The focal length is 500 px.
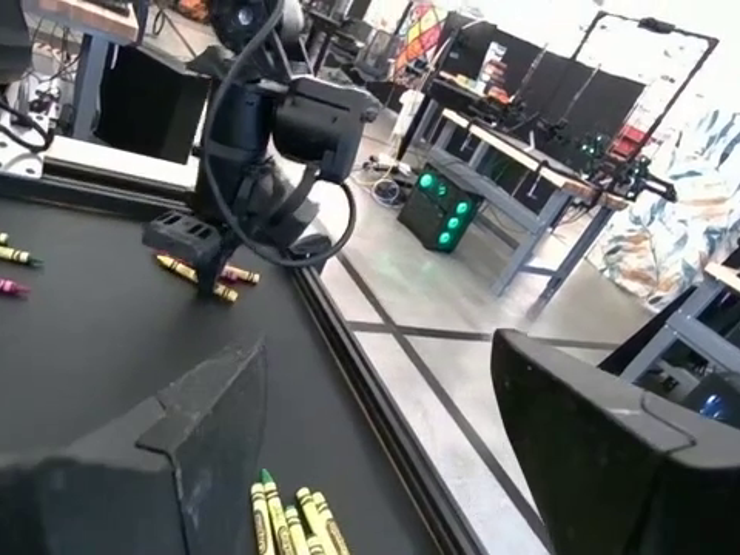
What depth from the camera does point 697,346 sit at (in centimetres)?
265.0

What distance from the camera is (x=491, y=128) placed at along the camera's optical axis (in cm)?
372.4

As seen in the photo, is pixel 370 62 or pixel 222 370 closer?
pixel 222 370

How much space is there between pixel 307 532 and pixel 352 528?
0.114 feet

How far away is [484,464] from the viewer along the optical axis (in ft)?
6.009

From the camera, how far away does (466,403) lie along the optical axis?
212.0 centimetres

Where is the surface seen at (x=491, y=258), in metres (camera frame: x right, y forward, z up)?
(0.875, 3.752, 0.143)

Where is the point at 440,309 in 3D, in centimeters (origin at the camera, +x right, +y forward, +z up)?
(37.7, 279.6, -17.3)

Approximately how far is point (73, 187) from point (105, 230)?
0.202ft

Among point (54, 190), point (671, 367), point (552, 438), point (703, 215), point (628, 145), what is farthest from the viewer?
point (703, 215)

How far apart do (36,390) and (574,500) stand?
34.9 centimetres

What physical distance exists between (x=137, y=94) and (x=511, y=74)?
9.216 ft

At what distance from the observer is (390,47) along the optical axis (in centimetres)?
462.9

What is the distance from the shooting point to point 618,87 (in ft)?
11.632

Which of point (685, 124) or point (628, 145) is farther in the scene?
point (685, 124)

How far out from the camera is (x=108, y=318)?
39.9 cm

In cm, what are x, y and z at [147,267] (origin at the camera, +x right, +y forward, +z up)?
(-22.2, 48.0, 1.0)

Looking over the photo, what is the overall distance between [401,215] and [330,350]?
3.335 m

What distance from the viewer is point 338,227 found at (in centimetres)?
314.5

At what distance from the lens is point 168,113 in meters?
2.374

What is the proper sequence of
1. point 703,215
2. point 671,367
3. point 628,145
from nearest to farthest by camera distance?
point 671,367 < point 628,145 < point 703,215

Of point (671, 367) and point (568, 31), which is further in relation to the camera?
point (568, 31)

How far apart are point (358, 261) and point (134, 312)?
2448 millimetres
